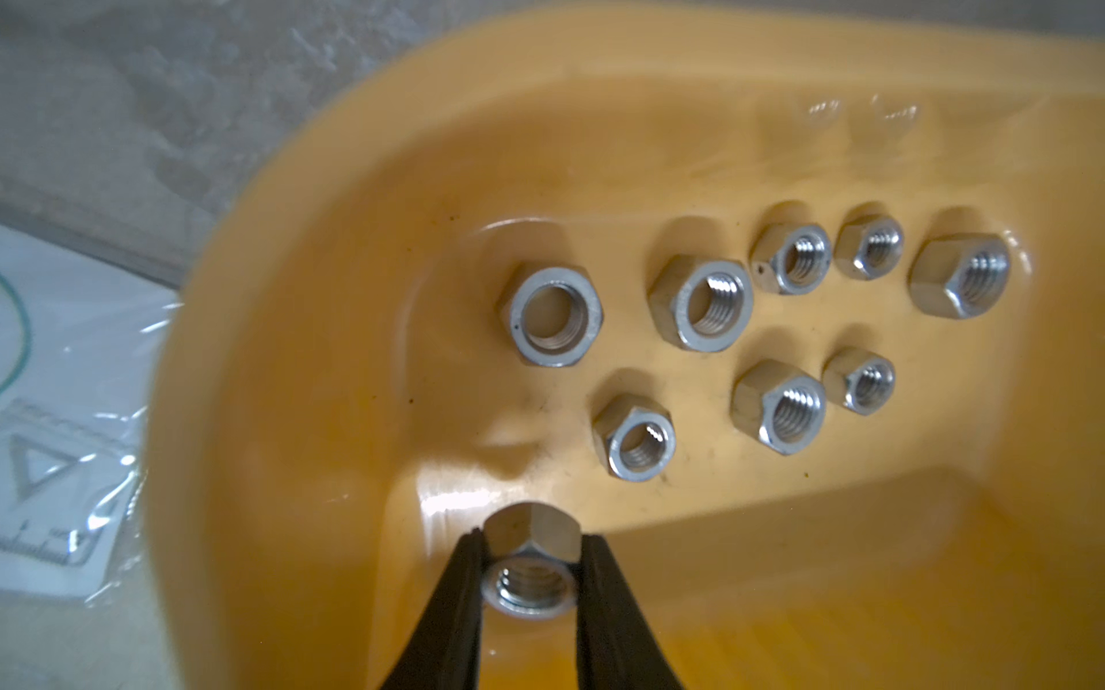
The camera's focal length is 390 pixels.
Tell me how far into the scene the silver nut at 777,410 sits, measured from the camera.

Its depth is about 12.0 cm.

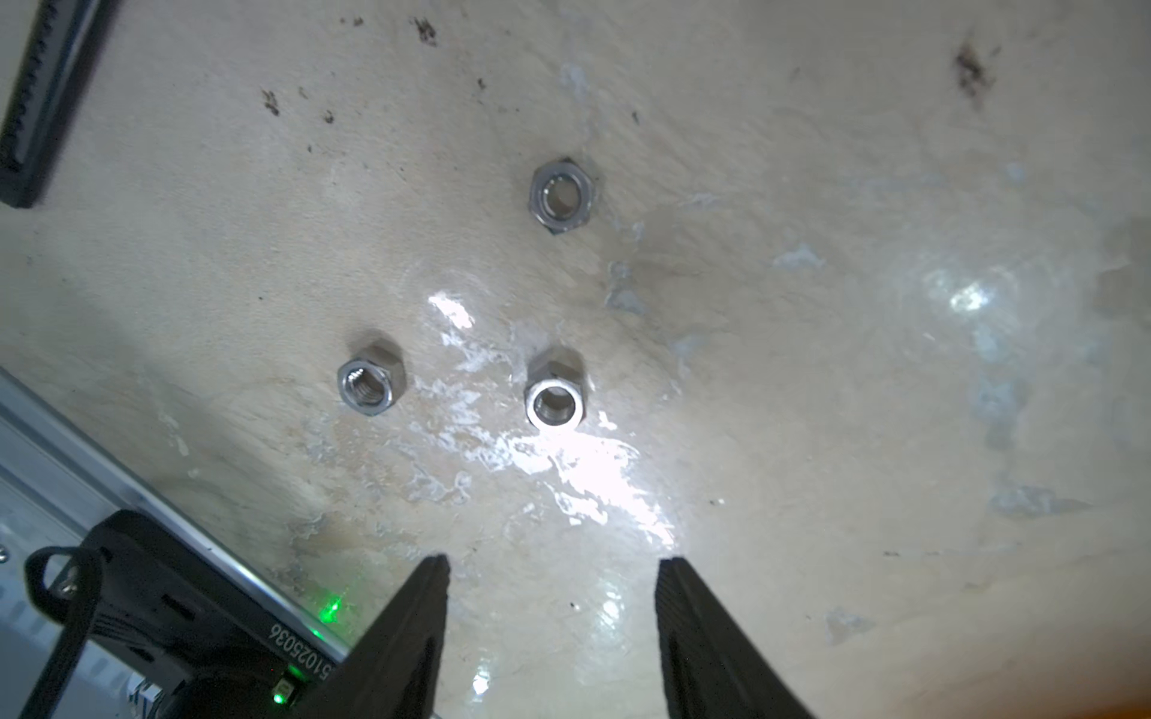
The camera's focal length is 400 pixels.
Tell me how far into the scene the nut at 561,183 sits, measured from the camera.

Its depth is about 10.8 cm.

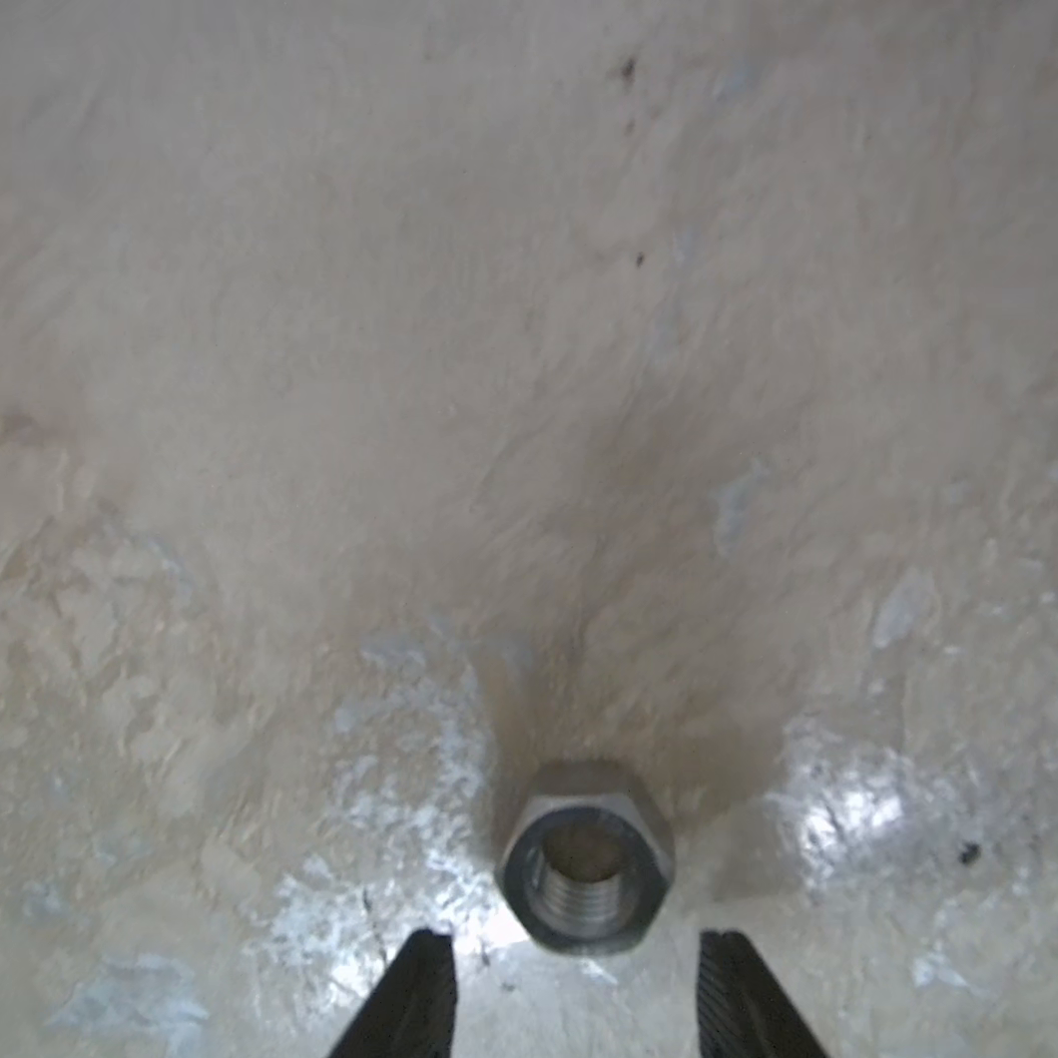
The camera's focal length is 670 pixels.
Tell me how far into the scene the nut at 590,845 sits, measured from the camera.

Its depth is about 10.7 cm.

